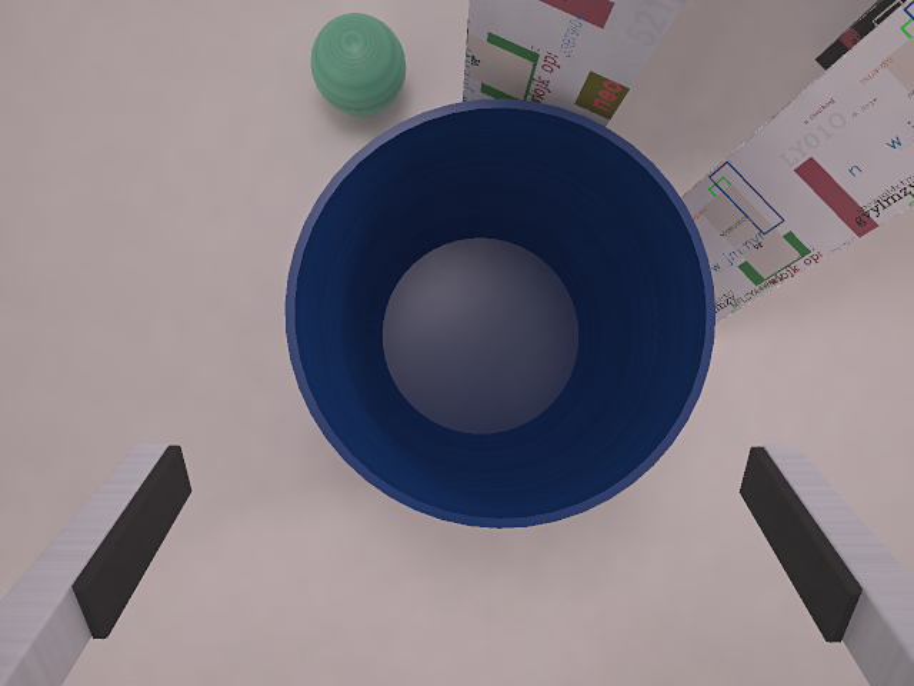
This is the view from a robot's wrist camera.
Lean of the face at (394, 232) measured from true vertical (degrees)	13 degrees
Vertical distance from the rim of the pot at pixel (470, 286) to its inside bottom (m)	0.098 meters
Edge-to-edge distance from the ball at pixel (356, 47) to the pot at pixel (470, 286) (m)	0.050 meters
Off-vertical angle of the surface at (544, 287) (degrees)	90 degrees
